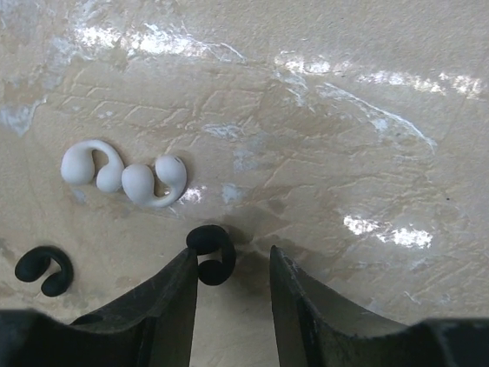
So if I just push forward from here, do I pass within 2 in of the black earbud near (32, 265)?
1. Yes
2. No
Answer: 2.
